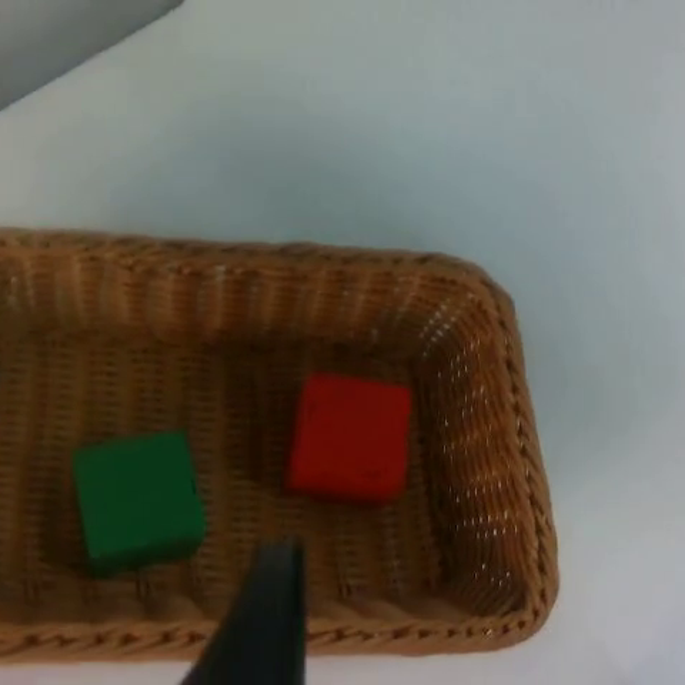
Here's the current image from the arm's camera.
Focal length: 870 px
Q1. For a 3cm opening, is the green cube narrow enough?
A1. no

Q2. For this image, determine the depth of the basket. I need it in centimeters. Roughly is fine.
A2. 42cm

